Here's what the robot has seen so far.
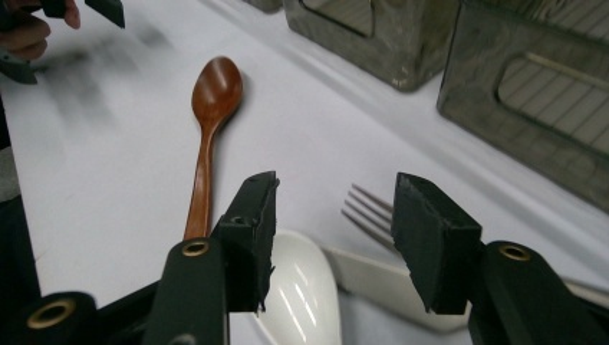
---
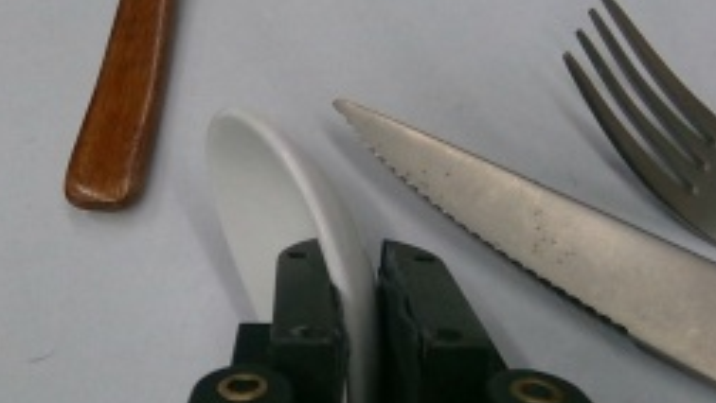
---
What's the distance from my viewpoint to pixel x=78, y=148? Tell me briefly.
Maybe 0.127m.
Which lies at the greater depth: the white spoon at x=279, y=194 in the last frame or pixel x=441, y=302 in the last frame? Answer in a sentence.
That's the white spoon at x=279, y=194 in the last frame.
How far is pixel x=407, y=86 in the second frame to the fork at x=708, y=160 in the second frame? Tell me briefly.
About 0.061m.
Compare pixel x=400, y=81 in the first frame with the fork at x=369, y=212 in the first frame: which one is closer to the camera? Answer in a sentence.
The fork at x=369, y=212 in the first frame is closer to the camera.
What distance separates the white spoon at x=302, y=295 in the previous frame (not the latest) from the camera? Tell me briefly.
Depth: 0.143m.
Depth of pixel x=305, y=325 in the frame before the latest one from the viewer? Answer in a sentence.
Its depth is about 0.137m.
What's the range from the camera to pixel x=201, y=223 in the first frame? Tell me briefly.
Looks like 0.185m.
